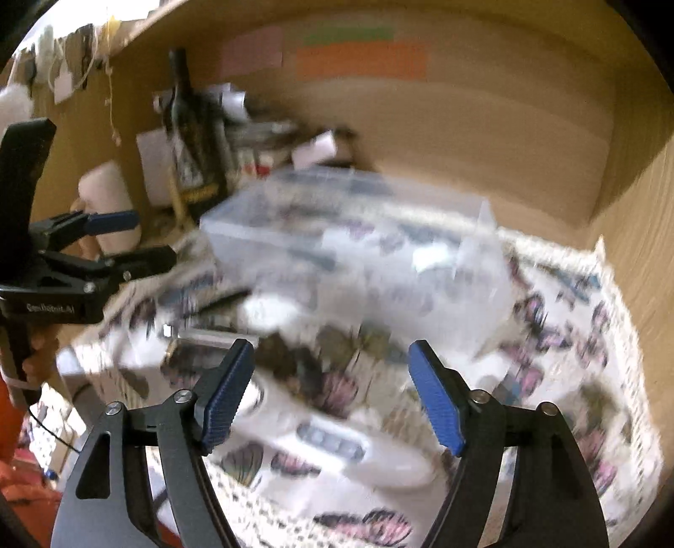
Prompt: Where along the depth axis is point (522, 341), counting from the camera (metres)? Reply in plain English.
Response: From where the picture was taken, point (522, 341) is about 0.186m away.

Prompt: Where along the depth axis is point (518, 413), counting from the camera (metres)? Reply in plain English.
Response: From where the picture was taken, point (518, 413) is about 0.060m away.

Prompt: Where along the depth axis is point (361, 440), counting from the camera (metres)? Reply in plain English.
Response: From where the picture was taken, point (361, 440) is about 0.131m away.

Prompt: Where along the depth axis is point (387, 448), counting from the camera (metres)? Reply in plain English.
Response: From where the picture was taken, point (387, 448) is about 0.127m away.

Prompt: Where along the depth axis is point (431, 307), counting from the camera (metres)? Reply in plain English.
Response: From where the picture was taken, point (431, 307) is about 0.169m away.

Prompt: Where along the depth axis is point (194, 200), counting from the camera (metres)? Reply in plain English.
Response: From where the picture was taken, point (194, 200) is about 0.339m away.

